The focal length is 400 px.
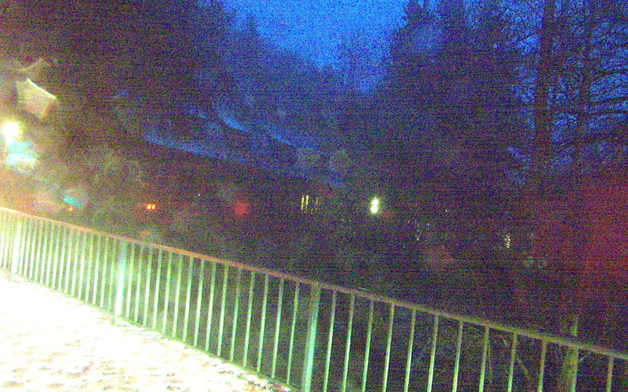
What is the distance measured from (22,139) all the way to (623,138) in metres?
15.6

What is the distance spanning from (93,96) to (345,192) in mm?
17810

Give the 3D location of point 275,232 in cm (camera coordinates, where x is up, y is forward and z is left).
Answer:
(-114, 1281, 128)

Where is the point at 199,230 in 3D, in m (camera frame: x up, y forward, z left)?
(-1.04, 12.32, 3.59)

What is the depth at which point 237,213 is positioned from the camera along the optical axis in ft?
40.9

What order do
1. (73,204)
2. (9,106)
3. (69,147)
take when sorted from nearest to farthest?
(69,147) < (73,204) < (9,106)

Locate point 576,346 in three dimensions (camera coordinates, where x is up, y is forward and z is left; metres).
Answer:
(-3.10, 8.64, -5.57)

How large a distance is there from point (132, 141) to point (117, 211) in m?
2.83

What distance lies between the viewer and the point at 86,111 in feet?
35.6

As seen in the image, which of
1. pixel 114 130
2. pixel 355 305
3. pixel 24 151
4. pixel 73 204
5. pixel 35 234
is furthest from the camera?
pixel 355 305

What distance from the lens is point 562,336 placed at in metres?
8.67

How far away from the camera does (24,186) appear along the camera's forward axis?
1038 cm

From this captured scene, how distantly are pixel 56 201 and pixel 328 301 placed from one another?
15.7m

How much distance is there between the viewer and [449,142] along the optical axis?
672 cm

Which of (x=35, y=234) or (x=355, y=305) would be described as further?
(x=355, y=305)

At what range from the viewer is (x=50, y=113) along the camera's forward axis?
1039 cm

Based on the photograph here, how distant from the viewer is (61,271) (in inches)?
408

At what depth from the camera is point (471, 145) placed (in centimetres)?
845

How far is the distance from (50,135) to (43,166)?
1081 millimetres

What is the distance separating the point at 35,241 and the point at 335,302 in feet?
63.9

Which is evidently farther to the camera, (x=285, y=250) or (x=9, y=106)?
(x=9, y=106)

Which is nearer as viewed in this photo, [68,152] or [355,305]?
[68,152]

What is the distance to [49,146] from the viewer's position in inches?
526
